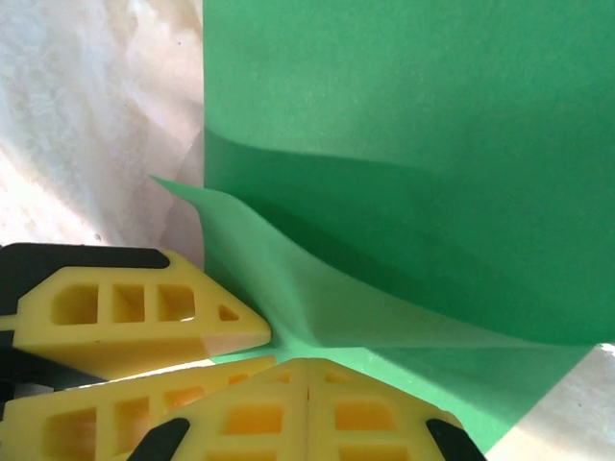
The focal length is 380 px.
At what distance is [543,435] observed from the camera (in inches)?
3.19

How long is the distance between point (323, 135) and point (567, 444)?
0.272 feet

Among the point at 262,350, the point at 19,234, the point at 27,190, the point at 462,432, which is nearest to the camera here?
the point at 462,432

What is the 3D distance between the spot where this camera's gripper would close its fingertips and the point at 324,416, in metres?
0.029

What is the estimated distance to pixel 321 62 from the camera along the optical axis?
0.242 ft

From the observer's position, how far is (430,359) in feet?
0.290

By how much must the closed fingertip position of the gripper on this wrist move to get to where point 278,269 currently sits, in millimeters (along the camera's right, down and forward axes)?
(-9, -26, 8)

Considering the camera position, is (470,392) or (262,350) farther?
(262,350)

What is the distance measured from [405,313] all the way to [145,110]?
0.091m

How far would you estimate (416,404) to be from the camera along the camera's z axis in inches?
2.67

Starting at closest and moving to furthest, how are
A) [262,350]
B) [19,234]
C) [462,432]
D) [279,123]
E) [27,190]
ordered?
[462,432] → [279,123] → [262,350] → [27,190] → [19,234]

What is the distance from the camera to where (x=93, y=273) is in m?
0.091

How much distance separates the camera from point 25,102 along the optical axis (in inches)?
5.81

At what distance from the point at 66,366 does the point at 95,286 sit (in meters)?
0.020

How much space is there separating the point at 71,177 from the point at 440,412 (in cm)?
15.7

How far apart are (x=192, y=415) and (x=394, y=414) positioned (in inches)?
1.38

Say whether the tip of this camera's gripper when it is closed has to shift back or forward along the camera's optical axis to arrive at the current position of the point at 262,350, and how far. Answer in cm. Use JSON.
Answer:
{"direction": "forward", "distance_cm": 2.5}

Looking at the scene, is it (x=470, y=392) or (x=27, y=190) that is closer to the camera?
(x=470, y=392)

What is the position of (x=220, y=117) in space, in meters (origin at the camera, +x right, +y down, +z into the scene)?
(-0.022, -0.029, 0.094)

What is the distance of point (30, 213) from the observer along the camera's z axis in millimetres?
194

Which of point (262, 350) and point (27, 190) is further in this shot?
point (27, 190)

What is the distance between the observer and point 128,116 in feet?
0.377

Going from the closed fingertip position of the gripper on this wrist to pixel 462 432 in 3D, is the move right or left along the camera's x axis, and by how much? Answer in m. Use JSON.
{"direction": "right", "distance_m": 0.024}

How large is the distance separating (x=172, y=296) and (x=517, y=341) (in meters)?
0.084

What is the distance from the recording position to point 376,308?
9.1 cm

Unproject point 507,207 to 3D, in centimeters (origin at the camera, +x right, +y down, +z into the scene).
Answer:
(3.5, -0.5, 6.6)

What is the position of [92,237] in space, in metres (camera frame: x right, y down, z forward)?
(-0.094, 0.001, 0.164)
